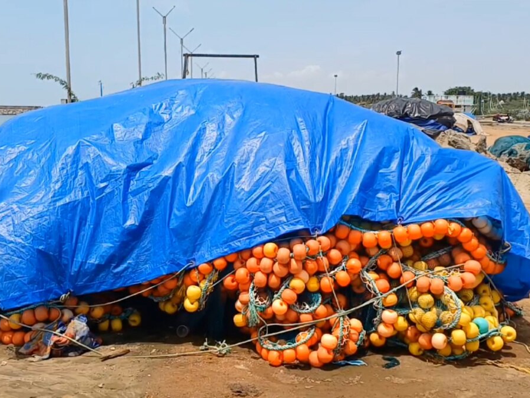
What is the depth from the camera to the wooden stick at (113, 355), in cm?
497.7
